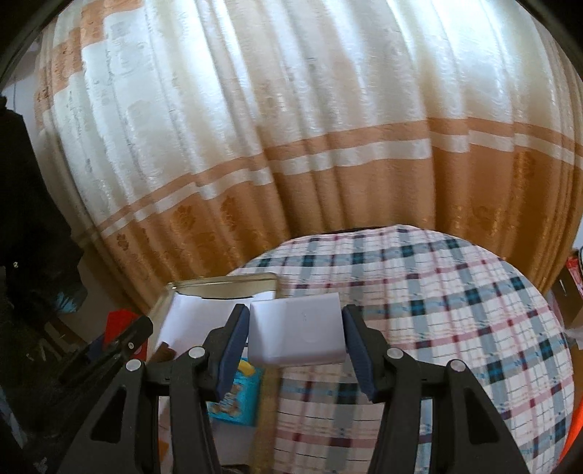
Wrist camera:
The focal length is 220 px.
Guess how far the spot at pixel <185, 428> is from the lens. Round it.
Around 4 centimeters.
For my depth test, please say which of the spot at pixel <324, 152> and the spot at pixel <145, 329> is the farther object.
Looks like the spot at pixel <324, 152>.
What's the depth to the spot at pixel <320, 134>? Round it.
That's 36 centimeters.
Give me the depth of the spot at pixel <144, 370>. Round it.
6 centimeters.
Which is farther out, the spot at pixel <254, 251> or the spot at pixel <337, 288>?
The spot at pixel <254, 251> sits farther back.
Judging from the image, how far is the spot at pixel <145, 329> from the spot at pixel <337, 288>? Round it.
Best guess: 25 centimeters.
